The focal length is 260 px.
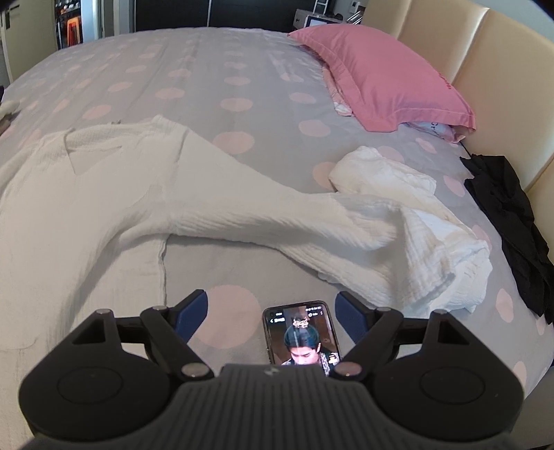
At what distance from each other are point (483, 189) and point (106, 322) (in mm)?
731

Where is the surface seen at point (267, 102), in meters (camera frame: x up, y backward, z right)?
(0.300, -0.544, -0.018)

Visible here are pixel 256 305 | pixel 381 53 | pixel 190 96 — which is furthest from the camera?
pixel 381 53

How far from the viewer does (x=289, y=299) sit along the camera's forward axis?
0.928ft

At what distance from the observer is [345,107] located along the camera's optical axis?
59.7 cm

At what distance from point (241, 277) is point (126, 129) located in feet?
1.171

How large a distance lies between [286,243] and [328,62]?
759 millimetres

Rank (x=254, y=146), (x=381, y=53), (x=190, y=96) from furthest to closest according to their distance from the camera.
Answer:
(x=381, y=53) > (x=190, y=96) > (x=254, y=146)

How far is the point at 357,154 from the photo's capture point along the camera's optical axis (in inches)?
17.34

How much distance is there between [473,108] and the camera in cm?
58.7

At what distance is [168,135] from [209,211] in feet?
0.693

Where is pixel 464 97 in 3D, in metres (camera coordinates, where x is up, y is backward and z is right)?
(0.464, -0.616, 0.639)

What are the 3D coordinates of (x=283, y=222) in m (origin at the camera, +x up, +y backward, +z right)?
(0.013, -0.294, 0.008)

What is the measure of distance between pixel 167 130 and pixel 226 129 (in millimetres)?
111

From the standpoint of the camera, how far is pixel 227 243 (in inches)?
12.20

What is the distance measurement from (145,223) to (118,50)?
102.2cm

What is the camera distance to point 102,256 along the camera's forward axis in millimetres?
259

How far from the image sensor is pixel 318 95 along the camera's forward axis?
2.065 ft

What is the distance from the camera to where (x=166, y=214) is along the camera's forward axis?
0.998 feet

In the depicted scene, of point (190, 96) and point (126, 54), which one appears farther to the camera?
point (126, 54)

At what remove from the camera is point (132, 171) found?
0.349 m

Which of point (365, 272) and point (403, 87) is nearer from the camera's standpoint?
point (365, 272)
